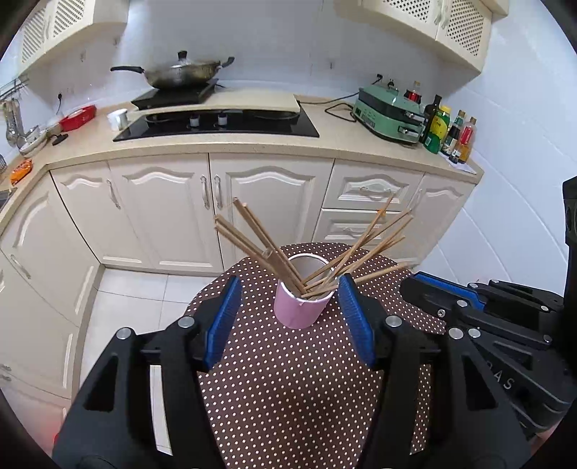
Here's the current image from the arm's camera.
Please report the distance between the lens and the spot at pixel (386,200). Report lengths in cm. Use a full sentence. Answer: The camera is separated from the spot at pixel (386,200) by 83.9 cm.
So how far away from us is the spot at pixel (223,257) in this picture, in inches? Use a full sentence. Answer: In this image, the depth of the spot at pixel (223,257) is roughly 39.0 in.
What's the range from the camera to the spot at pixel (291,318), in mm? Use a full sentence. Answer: The distance from the camera to the spot at pixel (291,318) is 311 mm.
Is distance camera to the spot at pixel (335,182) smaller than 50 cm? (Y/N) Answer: N
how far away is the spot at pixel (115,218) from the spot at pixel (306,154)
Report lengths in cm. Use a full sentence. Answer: Taking depth into account, the spot at pixel (306,154) and the spot at pixel (115,218) are 82.6 cm apart.
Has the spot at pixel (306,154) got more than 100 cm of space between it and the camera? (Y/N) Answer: N
